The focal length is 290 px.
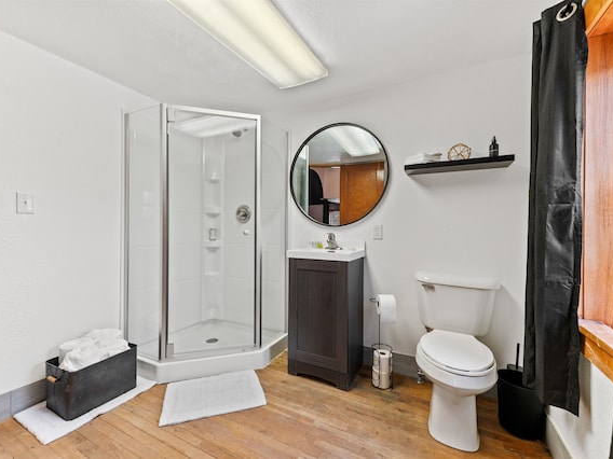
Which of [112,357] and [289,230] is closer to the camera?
[112,357]

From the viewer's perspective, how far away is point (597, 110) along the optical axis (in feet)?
4.05

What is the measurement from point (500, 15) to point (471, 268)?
1508 millimetres

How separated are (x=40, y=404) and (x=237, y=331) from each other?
1331mm

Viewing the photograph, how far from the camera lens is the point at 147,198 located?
7.46ft

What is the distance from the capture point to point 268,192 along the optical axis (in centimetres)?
257

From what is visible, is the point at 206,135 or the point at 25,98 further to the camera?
the point at 206,135

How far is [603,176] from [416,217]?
3.62 ft

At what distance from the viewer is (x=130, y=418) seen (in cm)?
164

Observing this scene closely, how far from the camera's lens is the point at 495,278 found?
1.99 metres

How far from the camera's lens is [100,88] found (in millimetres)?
2119

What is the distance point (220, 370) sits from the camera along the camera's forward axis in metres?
2.14

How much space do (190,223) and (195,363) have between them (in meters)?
1.23

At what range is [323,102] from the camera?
2.59 m

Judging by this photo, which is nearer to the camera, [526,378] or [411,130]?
[526,378]

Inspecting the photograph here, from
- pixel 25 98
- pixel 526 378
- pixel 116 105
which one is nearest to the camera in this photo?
pixel 526 378

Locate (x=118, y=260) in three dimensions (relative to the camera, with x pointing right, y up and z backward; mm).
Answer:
(-1533, -250, -2266)

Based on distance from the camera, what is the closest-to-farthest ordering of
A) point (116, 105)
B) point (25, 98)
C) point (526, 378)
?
point (526, 378) < point (25, 98) < point (116, 105)

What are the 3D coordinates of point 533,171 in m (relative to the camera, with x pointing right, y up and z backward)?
(1.02, 0.26, -1.33)

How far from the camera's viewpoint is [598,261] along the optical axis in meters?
1.22

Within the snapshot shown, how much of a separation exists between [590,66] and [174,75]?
2429 millimetres

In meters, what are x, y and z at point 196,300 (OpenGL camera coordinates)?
(-1.08, -0.69, -2.75)

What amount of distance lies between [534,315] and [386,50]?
1696 millimetres
